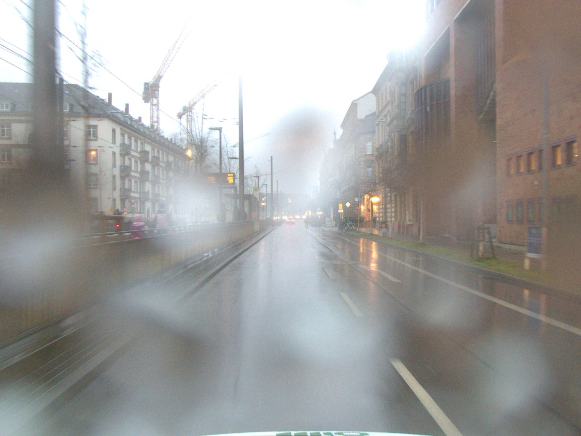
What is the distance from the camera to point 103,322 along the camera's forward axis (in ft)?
23.9

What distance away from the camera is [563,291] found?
43.3 ft

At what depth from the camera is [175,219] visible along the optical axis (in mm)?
15916

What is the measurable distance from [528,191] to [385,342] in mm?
19590

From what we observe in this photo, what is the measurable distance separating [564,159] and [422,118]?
18536 mm

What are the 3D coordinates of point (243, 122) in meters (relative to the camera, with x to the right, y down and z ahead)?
(-2.91, -5.67, 36.56)

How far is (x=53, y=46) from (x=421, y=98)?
35088 millimetres

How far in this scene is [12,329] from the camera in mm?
5070

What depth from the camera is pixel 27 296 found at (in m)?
5.24

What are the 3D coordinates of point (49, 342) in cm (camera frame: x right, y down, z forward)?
(-236, 117, 577)

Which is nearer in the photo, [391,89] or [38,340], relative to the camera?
[38,340]

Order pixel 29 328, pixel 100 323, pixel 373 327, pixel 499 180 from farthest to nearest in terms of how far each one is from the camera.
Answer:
1. pixel 499 180
2. pixel 373 327
3. pixel 100 323
4. pixel 29 328

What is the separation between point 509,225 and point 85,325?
23893mm

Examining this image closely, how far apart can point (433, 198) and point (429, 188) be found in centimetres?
600

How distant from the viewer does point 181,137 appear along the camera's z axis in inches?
846

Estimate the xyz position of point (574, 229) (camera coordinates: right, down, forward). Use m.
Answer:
(10.03, 0.38, 20.68)

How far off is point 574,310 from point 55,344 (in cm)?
1939

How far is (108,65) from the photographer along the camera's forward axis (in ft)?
32.2

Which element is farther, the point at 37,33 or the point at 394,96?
the point at 394,96

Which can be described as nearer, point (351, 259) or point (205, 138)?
point (205, 138)

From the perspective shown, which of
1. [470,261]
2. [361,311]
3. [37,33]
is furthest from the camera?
[470,261]

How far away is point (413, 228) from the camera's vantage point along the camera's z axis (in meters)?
48.1

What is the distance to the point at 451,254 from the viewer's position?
25.0 m
